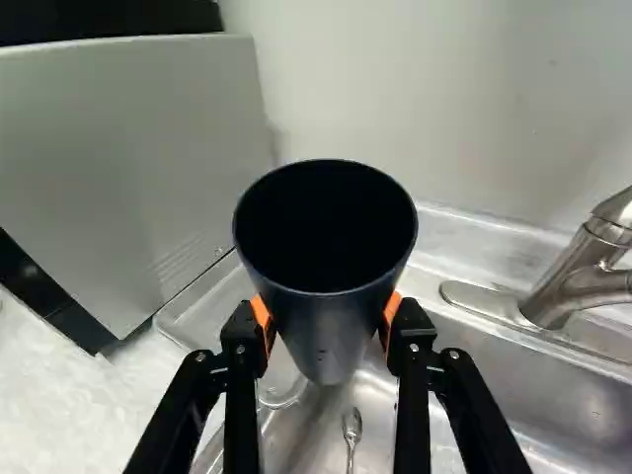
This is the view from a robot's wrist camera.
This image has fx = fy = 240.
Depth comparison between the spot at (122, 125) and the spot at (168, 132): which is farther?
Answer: spot at (168, 132)
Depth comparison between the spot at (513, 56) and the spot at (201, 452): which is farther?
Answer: spot at (513, 56)
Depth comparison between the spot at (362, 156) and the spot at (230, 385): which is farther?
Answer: spot at (362, 156)
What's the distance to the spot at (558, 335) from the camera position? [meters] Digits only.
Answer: 0.312
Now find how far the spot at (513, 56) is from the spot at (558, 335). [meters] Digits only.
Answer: 0.360
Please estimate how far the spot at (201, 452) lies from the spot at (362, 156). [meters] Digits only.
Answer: 0.456
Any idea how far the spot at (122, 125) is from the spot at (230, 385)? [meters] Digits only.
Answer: 0.274
